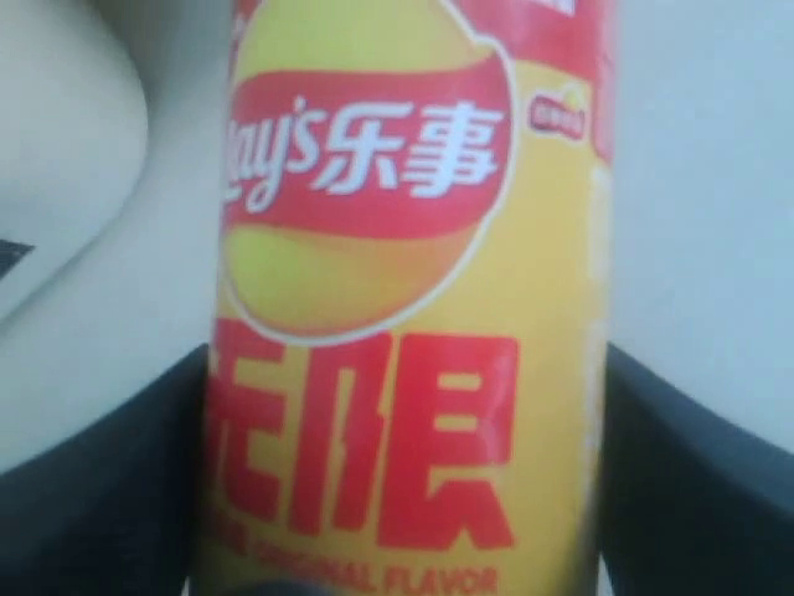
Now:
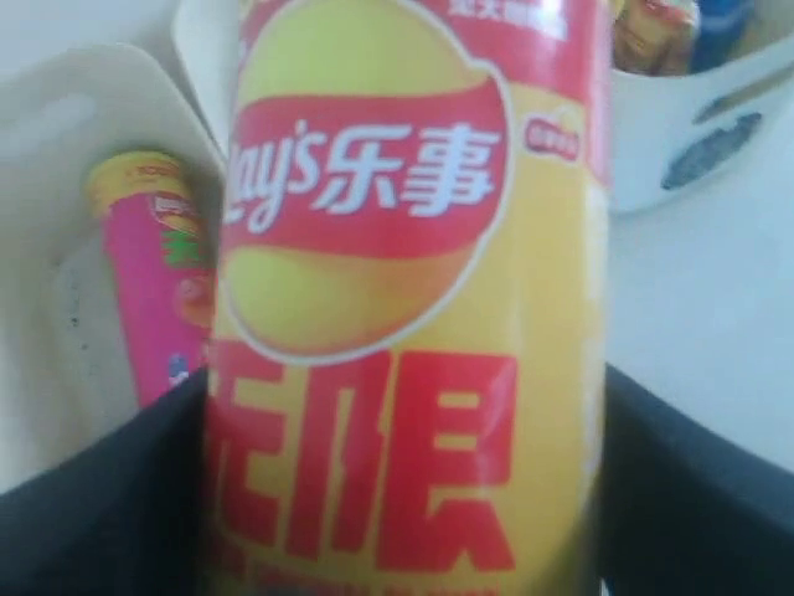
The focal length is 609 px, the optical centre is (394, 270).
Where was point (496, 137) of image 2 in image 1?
moved
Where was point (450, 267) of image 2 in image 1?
moved
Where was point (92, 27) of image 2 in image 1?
out of view
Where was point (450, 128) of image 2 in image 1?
moved
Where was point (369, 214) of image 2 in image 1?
moved
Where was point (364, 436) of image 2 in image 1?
moved
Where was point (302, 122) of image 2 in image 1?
moved
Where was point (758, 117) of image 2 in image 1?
out of view
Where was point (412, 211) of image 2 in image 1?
moved
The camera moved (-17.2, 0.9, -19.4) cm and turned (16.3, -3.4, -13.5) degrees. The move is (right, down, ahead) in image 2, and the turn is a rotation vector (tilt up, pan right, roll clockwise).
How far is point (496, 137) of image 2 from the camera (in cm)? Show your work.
Match in image 1: it moved, so can't triangulate
Depth by eye ≈ 7.9 cm
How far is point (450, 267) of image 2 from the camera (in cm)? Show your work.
Match in image 1: it moved, so can't triangulate
Depth by eye ≈ 7.6 cm
